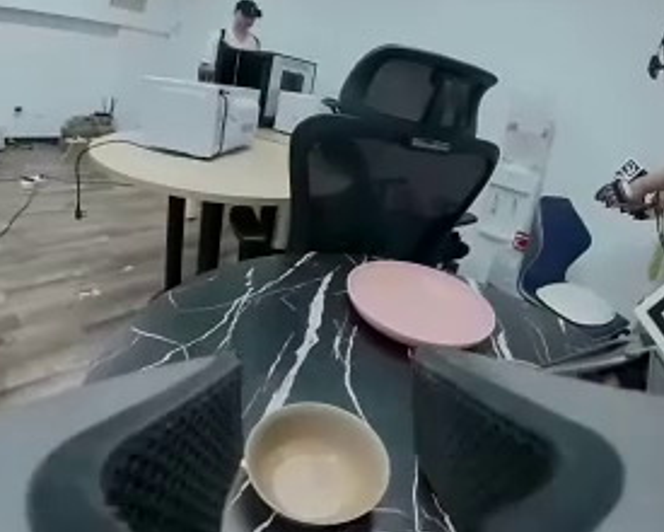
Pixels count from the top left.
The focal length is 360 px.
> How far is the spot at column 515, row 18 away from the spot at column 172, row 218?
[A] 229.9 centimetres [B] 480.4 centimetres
A
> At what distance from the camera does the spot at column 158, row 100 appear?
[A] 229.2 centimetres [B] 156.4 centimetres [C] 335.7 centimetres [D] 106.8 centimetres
D
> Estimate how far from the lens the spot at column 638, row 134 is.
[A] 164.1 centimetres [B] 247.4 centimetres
A
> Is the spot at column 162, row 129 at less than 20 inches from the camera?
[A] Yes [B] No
B
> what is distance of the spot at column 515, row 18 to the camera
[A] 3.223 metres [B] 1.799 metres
B
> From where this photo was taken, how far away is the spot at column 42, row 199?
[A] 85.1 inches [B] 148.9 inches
A
